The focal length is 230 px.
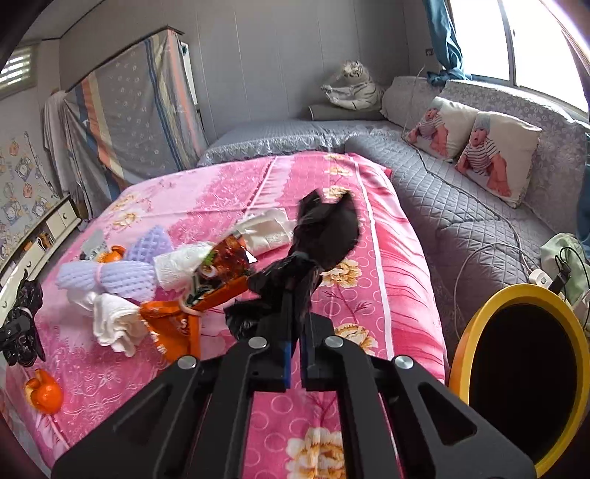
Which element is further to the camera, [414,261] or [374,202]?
[374,202]

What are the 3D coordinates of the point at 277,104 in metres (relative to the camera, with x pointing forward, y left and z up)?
(1.981, 0.177, 1.358)

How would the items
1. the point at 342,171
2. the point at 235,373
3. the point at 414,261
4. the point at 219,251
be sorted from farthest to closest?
1. the point at 342,171
2. the point at 414,261
3. the point at 219,251
4. the point at 235,373

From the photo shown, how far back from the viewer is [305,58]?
5.565 feet

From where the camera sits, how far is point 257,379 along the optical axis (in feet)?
0.208

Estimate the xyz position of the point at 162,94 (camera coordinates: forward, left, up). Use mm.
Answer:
(1366, 1103, 1209)

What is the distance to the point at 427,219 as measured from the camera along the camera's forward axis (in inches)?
21.44

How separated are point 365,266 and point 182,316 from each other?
177mm

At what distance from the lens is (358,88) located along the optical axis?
5.536 feet

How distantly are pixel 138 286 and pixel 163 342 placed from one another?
0.078 m

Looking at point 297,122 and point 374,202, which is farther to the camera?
point 297,122

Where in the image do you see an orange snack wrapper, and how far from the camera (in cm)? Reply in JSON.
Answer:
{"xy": [217, 280], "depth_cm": 16.6}

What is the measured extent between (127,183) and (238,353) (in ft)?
8.027

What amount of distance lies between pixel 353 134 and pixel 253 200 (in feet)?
3.949

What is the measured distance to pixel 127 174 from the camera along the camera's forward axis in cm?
171.9

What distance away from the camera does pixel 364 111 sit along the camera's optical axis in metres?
1.773

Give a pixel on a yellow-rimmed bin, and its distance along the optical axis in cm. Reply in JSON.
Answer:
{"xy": [476, 331], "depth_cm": 16.4}

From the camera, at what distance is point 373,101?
1.752 m

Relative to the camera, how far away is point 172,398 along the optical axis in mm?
46
